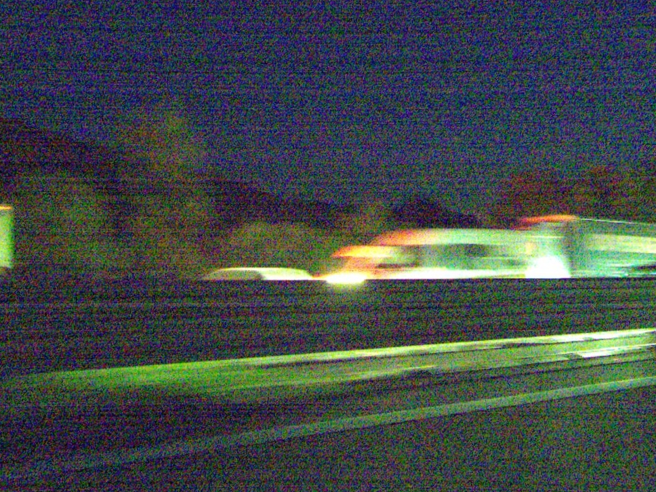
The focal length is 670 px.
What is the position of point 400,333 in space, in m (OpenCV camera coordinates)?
(0.86, 1.01, 8.06)

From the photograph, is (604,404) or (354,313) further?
(354,313)

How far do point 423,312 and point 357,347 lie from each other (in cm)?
109

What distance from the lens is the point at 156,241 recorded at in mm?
32556

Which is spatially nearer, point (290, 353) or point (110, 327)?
point (110, 327)

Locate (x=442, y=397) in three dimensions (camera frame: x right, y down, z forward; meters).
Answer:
(1.19, 1.52, 6.98)

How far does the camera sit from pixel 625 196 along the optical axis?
50.2 meters

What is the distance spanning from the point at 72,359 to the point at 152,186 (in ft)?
103

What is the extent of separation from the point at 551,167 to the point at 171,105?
28110 millimetres

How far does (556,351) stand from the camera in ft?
32.5

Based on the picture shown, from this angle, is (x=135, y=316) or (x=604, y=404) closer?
(x=135, y=316)

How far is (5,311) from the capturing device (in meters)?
5.64

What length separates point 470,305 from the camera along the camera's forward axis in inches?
342

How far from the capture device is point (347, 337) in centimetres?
766

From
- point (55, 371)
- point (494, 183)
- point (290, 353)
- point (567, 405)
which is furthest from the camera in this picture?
point (494, 183)

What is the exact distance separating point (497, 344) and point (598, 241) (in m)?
26.4

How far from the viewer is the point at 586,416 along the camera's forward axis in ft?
20.7

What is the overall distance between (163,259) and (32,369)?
26.9 metres

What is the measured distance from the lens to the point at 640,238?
37180mm

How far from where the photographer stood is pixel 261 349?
6997mm

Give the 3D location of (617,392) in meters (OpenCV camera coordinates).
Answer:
(3.19, 1.54, 7.42)

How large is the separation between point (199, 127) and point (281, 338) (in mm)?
31627

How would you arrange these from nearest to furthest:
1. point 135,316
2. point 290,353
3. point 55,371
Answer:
point 55,371, point 135,316, point 290,353
